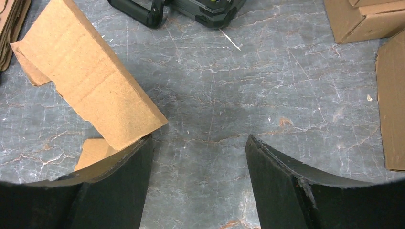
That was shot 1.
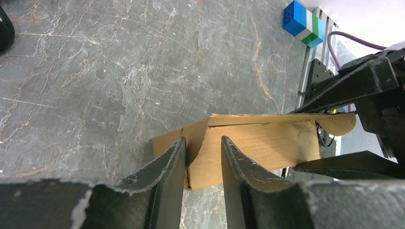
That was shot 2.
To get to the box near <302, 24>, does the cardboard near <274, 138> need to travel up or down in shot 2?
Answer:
up
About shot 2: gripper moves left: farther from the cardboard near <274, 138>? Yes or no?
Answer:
yes
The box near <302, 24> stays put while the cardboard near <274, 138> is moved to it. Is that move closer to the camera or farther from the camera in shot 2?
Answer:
farther
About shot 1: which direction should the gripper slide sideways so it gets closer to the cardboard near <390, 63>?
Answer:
right
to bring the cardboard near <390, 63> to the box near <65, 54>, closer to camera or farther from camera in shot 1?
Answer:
closer
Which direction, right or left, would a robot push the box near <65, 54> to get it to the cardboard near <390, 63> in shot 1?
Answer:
right
